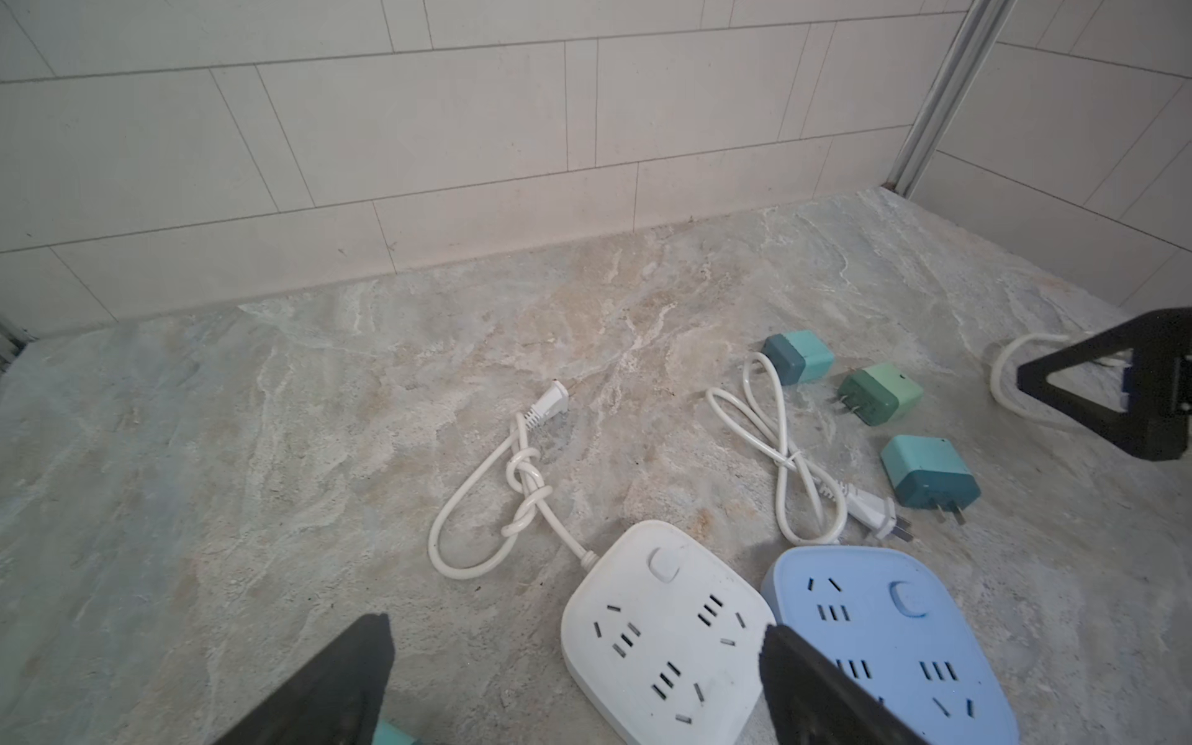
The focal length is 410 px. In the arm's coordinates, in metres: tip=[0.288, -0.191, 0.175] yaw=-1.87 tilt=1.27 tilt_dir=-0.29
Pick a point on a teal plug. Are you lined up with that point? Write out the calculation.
Teal plug: at (929, 474)
Going straight down, the gripper lands: below the image
Error right in the image ≈ 0.246 m
Error up in the image ≈ 0.138 m
Image right, in the arm's axes = (cos(yaw), sin(yaw)) = (cos(-1.87), sin(-1.87)) = (-0.295, -0.956)
Image up, in the arm's axes = (-sin(yaw), cos(yaw)) = (0.956, -0.295)
Move = error right × image right + error up × image up = 0.246 × (-0.295, -0.956) + 0.138 × (0.956, -0.295) = (0.059, -0.276) m
New position = tip + move = (0.288, -0.191) + (0.059, -0.276) = (0.347, -0.467) m
Length of the move = √(0.059² + (-0.276)²) = 0.282 m
Lined up (within 0.02 m)? 0.282 ≥ 0.02, so no
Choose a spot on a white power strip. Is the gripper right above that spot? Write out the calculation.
White power strip: at (664, 616)
Going straight down, the gripper lands: below the image
Error right in the image ≈ 0.049 m
Error up in the image ≈ 0.052 m
Image right, in the arm's axes = (cos(yaw), sin(yaw)) = (cos(-1.87), sin(-1.87)) = (-0.295, -0.956)
Image up, in the arm's axes = (-sin(yaw), cos(yaw)) = (0.956, -0.295)
Move = error right × image right + error up × image up = 0.049 × (-0.295, -0.956) + 0.052 × (0.956, -0.295) = (0.035, -0.062) m
New position = tip + move = (0.288, -0.191) + (0.035, -0.062) = (0.323, -0.253) m
Length of the move = √(0.035² + (-0.062)²) = 0.071 m
Lined up (within 0.02 m)? 0.071 ≥ 0.02, so no
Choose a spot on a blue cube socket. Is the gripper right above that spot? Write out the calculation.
Blue cube socket: at (801, 355)
Going straight down, the gripper lands: below the image
Error right in the image ≈ 0.201 m
Error up in the image ≈ 0.251 m
Image right, in the arm's axes = (cos(yaw), sin(yaw)) = (cos(-1.87), sin(-1.87)) = (-0.295, -0.956)
Image up, in the arm's axes = (-sin(yaw), cos(yaw)) = (0.956, -0.295)
Move = error right × image right + error up × image up = 0.201 × (-0.295, -0.956) + 0.251 × (0.956, -0.295) = (0.181, -0.266) m
New position = tip + move = (0.288, -0.191) + (0.181, -0.266) = (0.469, -0.457) m
Length of the move = √(0.181² + (-0.266)²) = 0.322 m
Lined up (within 0.02 m)? 0.322 ≥ 0.02, so no
